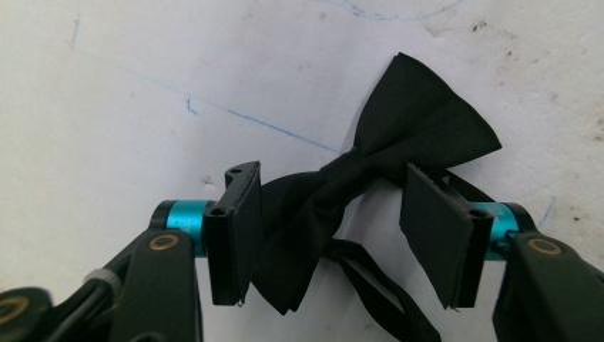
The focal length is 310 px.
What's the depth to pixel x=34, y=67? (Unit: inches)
5.8 inches
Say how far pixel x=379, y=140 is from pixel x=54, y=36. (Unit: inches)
6.3 inches
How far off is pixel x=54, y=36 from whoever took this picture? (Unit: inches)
5.7 inches
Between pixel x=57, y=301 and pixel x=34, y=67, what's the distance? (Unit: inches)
4.6 inches
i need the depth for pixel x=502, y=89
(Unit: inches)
4.3 inches
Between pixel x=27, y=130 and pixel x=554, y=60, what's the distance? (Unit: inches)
9.0 inches
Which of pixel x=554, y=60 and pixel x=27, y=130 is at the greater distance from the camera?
pixel x=27, y=130
